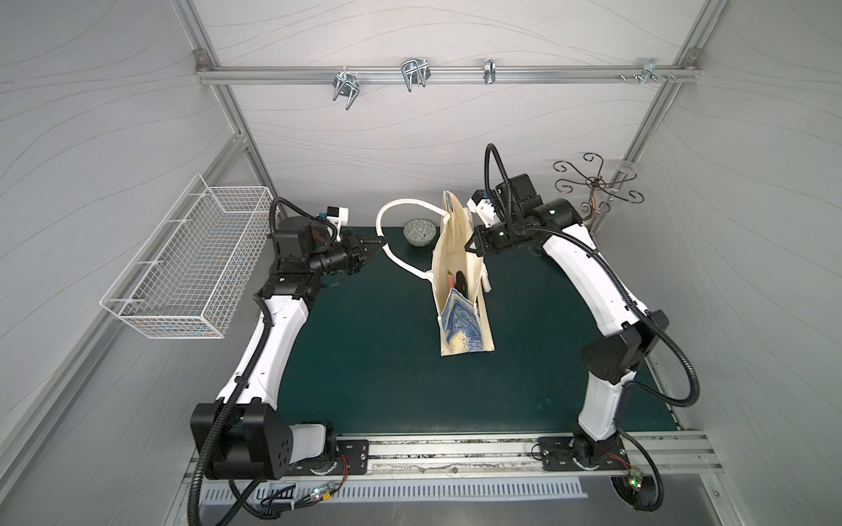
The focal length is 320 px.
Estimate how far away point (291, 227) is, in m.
0.581
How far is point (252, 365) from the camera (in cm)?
43.7
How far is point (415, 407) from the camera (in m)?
0.831
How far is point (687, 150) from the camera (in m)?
0.829
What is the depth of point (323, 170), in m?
1.063
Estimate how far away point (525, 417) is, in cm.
80.2
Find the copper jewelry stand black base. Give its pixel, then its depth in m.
(598, 182), 0.912 m
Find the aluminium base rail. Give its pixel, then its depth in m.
(665, 452), 0.772 m
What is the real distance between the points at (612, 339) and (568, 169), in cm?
61.9
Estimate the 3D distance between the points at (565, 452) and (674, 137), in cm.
87.1
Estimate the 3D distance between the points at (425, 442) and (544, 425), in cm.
30.2
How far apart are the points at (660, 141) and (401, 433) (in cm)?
108.0
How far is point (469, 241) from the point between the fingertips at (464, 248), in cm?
3.6
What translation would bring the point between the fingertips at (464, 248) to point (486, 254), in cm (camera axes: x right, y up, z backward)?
3.4, -1.4, 10.6
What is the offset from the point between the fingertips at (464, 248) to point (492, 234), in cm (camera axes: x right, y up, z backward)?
4.7, 2.8, 11.0
